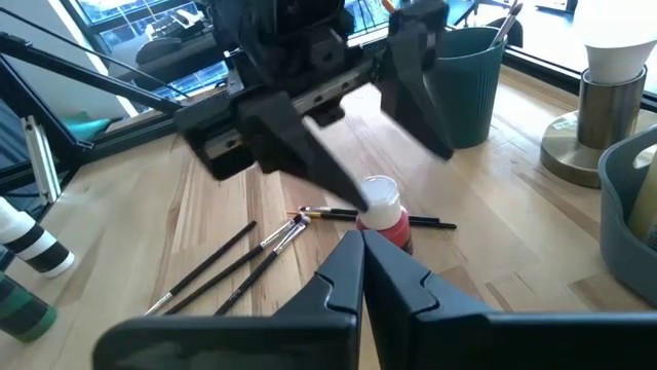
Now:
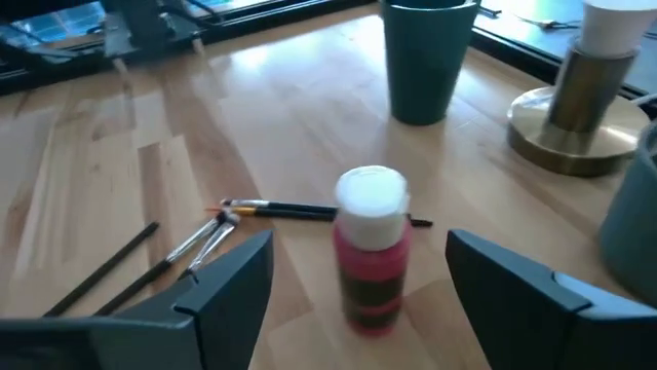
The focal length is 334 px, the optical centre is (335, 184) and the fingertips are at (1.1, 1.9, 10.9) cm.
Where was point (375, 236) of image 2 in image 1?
[376, 220]
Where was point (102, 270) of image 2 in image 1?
[221, 251]
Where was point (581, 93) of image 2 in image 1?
[601, 115]
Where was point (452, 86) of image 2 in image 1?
[489, 115]
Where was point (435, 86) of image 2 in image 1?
[474, 116]
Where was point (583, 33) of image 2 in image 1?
[591, 67]
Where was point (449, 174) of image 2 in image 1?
[478, 188]
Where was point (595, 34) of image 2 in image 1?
[600, 67]
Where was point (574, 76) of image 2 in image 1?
[590, 103]
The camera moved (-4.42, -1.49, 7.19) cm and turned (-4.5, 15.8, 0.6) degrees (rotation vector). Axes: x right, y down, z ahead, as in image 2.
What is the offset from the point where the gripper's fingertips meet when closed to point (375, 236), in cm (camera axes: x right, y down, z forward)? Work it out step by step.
Same point in image 1: (376, 220)
Lens distortion: small
Corrected for the turn = (376, 220) rotated by (4.5, -15.8, -0.6) degrees = (284, 194)
Parallax in x = 284 - 375 = -91 px
Pixels from centre = 284 - 335 = -51 px
Depth = (focal length * move right - pixels from centre * move ahead) / parallax = (334 * (-4.42) - (-51) * 7.19) / (-91) = (-1476.28 - (-366.69)) / (-91) = -1109.59 / (-91) = 12.2 cm
Right of the camera = (x - centre x) * depth / focal length = (375 - 335) * 12.2 / 334 = 1.5 cm
Down from the camera = (y - centre y) * depth / focal length = (236 - 184) * 12.2 / 334 = 1.9 cm
From the fingertips = (right, down, depth) - fingertips = (1.5, 1.9, 12.2) - (1.1, 1.9, 10.9) = (0.4, 0.0, 1.3) cm
Between the fingers? maybe
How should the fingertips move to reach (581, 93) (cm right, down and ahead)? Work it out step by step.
Same point in image 1: (601, 115)
Lens distortion: small
Corrected for the turn = (601, 115) rotated by (4.5, -15.8, -0.6) degrees = (477, 98)
Parallax in x = 477 - 581 = -104 px
Pixels from centre = 477 - 335 = 142 px
Depth = (focal length * move right - pixels from centre * move ahead) / parallax = (334 * (-4.42) - 142 * 7.19) / (-104) = (-1476.28 - 1020.98) / (-104) = -2497.26 / (-104) = 24.0 cm
Right of the camera ≈ 17.9 cm
Down from the camera ≈ -6.7 cm
From the fingertips = (right, down, depth) - fingertips = (17.9, -6.7, 24.0) - (1.1, 1.9, 10.9) = (16.8, -8.6, 13.1) cm
Between the fingers? no
